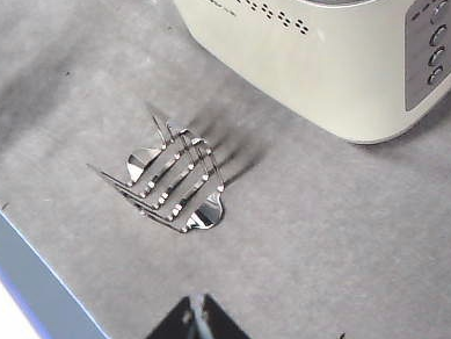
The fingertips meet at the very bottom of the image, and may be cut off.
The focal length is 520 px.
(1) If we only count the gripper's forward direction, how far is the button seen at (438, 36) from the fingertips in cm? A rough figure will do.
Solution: 23 cm
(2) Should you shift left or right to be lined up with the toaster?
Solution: right
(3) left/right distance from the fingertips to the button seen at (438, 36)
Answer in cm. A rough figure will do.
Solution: 15 cm to the right
